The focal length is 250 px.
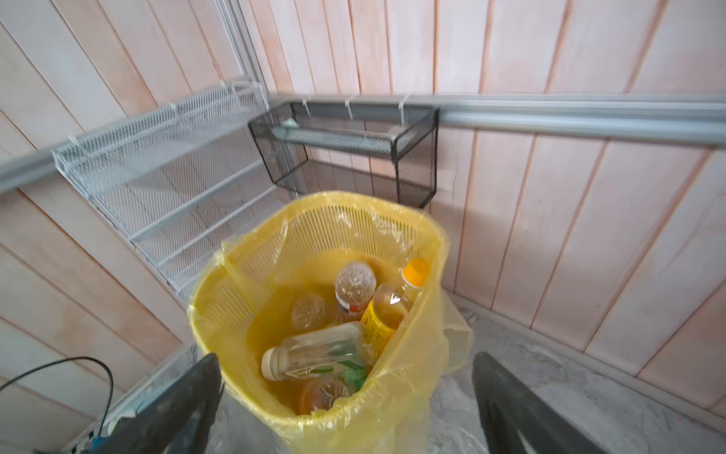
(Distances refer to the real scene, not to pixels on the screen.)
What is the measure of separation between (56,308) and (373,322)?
1.889 ft

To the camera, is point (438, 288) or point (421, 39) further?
point (421, 39)

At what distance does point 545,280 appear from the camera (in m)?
0.43

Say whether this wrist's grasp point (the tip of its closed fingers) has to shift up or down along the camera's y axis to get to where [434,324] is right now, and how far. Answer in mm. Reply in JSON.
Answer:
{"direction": "down", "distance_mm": 29}

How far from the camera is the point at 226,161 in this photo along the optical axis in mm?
604

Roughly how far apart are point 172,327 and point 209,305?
0.45 metres

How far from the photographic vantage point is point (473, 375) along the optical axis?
98 mm

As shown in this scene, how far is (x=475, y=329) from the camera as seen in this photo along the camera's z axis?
490mm

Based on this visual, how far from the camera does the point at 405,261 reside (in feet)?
1.13

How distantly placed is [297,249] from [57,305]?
1.521 ft

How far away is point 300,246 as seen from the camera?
0.41 metres

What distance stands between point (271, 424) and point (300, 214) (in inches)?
10.26

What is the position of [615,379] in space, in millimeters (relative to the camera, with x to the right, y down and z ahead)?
(421, 229, 394)

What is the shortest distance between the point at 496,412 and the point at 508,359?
1.501ft

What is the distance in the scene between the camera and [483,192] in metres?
0.42

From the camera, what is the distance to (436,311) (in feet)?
0.71

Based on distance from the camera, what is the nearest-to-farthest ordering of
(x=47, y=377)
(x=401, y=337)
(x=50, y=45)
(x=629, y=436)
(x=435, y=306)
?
(x=401, y=337) < (x=435, y=306) < (x=629, y=436) < (x=50, y=45) < (x=47, y=377)

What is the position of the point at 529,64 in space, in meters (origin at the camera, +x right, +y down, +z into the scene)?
(0.216, -0.174, 0.297)

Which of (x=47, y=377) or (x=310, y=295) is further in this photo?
(x=47, y=377)

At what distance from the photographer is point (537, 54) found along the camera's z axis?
28.8 centimetres

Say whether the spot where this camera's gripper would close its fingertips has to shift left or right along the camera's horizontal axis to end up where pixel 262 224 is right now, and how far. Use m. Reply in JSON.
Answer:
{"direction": "left", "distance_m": 0.117}

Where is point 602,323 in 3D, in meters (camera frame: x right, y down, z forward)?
(0.407, 0.150, 0.400)

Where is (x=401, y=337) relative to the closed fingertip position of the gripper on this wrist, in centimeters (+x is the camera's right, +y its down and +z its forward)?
(4.4, 3.3, 10.2)

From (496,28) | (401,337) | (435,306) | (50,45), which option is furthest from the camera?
(50,45)

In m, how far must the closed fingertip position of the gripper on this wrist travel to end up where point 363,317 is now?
0.30

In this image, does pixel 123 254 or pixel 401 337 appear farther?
pixel 123 254

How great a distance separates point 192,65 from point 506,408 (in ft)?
2.19
